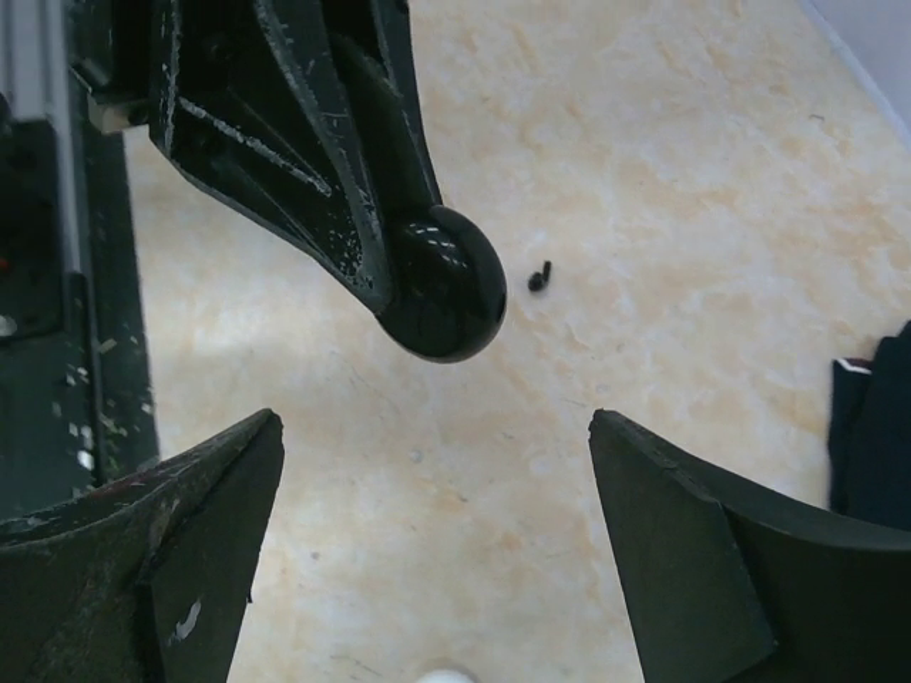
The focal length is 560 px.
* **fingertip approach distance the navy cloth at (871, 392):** 15 centimetres.
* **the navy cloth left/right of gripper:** Right.
